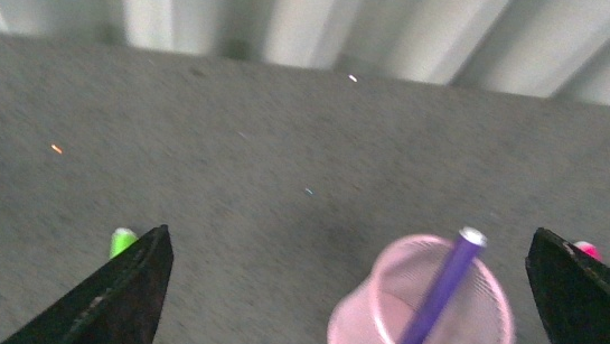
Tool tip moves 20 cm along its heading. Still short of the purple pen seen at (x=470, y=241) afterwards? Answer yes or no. No.
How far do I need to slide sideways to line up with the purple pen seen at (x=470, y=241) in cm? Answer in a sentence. The lateral move that lines the hand up with the purple pen seen at (x=470, y=241) is 9 cm right.
